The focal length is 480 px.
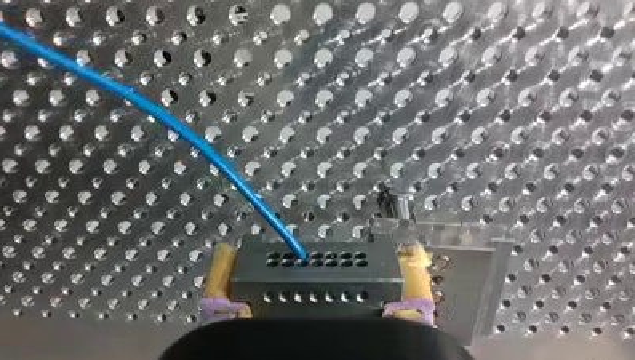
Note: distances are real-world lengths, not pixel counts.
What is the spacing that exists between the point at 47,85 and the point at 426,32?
194 millimetres

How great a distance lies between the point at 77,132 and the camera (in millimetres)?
262

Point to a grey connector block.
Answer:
(323, 290)

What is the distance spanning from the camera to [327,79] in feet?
0.80

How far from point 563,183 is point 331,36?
0.15m

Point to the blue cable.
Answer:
(170,125)

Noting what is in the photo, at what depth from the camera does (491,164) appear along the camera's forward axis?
259 millimetres

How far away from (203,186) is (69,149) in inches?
2.98

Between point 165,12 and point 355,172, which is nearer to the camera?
point 165,12

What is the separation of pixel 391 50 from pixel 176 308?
213 millimetres

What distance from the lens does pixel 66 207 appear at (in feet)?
0.93

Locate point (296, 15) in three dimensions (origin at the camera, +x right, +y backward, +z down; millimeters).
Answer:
(-10, -230, -78)

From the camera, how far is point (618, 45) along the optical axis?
22.9 cm

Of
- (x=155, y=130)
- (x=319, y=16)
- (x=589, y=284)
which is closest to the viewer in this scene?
(x=319, y=16)

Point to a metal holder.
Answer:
[461, 264]

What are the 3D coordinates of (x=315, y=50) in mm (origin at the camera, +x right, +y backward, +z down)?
(-1, -237, -63)

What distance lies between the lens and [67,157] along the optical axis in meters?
0.27

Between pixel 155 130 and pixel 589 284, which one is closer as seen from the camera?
pixel 155 130

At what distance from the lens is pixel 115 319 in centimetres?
32.3

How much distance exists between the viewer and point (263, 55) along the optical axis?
23.9cm
